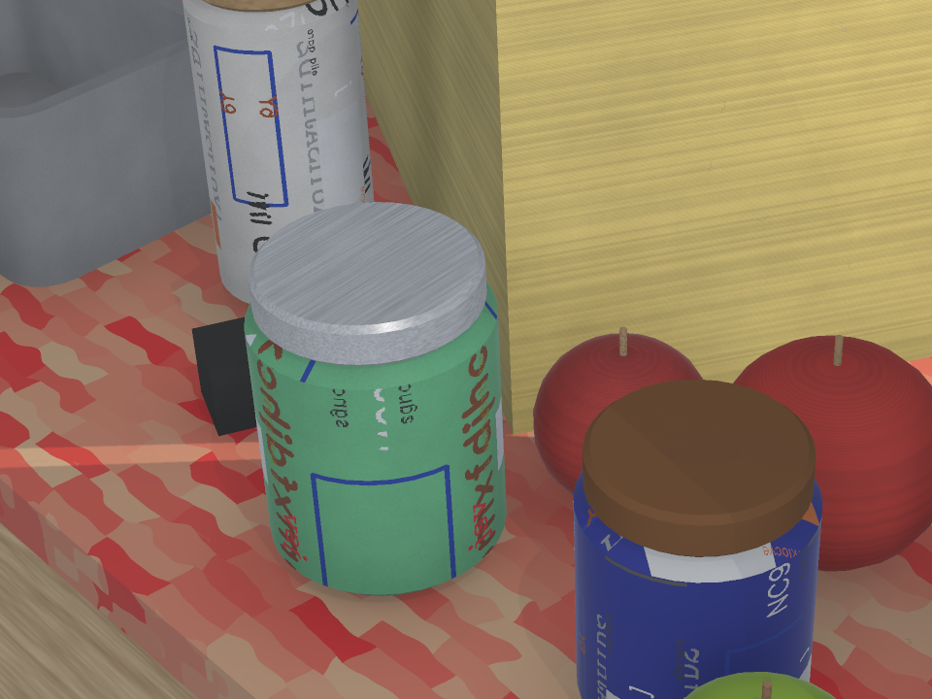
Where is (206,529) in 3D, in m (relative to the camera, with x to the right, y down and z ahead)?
(-0.089, 0.062, 0.698)

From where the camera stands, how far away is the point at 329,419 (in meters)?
0.619

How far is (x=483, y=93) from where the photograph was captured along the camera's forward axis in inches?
26.64

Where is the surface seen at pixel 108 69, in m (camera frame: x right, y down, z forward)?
(-0.161, -0.126, 0.915)

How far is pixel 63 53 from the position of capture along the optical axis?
3.087ft

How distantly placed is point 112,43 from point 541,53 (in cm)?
31.5

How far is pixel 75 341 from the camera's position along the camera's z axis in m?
0.794

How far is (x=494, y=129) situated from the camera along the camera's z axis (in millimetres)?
670

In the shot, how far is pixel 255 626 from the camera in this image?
2.156 ft

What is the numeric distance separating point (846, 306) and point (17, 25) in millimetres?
437

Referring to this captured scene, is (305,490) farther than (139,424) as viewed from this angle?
No

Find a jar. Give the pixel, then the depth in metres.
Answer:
(694, 541), 0.549 metres

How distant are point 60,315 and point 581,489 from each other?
0.990ft

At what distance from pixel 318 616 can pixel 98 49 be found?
357 mm

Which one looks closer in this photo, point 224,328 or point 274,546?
point 274,546

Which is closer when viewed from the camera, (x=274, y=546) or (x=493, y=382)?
(x=493, y=382)

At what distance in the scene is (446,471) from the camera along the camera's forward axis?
0.637 metres

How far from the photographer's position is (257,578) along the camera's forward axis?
0.676 meters
